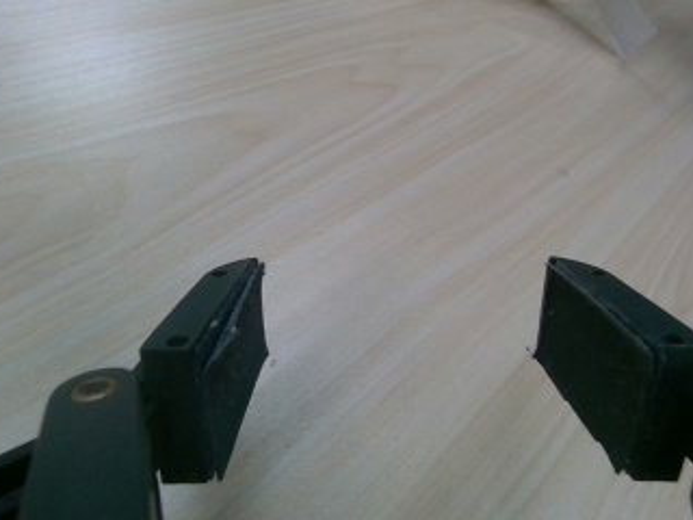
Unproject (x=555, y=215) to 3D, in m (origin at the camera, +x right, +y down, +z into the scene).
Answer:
(0.096, -0.020, 0.214)

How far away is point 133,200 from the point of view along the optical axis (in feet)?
0.539

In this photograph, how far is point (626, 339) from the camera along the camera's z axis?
72mm

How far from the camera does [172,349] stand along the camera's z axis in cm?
6.6

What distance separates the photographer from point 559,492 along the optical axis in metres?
0.144

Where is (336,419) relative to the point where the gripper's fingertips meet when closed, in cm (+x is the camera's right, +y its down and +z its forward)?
(-1.5, 4.0, 2.8)

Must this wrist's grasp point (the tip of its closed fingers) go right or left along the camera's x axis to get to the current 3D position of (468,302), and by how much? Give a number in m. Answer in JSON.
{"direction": "right", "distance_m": 0.034}

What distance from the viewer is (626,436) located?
73 millimetres

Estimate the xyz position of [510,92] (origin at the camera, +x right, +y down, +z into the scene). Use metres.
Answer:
(0.092, -0.094, 0.261)

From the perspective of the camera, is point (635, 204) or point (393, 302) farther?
point (635, 204)

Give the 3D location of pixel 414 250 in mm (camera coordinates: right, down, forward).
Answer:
(27, -4, 183)

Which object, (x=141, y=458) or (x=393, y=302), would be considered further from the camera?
(x=393, y=302)

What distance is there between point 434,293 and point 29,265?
0.132m

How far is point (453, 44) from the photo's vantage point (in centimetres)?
27.4

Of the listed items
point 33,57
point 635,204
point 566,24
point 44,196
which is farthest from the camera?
point 566,24

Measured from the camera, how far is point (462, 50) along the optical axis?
0.894 feet

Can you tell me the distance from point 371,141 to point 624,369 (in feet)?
0.517

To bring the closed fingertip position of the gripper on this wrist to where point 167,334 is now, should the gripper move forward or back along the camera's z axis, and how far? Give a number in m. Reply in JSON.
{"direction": "back", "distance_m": 0.043}

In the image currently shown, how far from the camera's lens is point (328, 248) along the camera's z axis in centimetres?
17.4

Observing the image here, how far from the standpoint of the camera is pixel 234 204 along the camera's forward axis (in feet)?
0.570

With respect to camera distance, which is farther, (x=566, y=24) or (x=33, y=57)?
(x=566, y=24)

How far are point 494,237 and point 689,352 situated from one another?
13.5cm

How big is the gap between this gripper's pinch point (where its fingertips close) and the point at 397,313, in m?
0.054

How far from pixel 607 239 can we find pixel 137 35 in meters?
0.232

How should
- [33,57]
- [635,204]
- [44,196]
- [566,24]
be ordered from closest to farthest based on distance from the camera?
[44,196] < [33,57] < [635,204] < [566,24]

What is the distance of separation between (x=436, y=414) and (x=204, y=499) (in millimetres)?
72

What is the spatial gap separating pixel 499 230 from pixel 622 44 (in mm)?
235
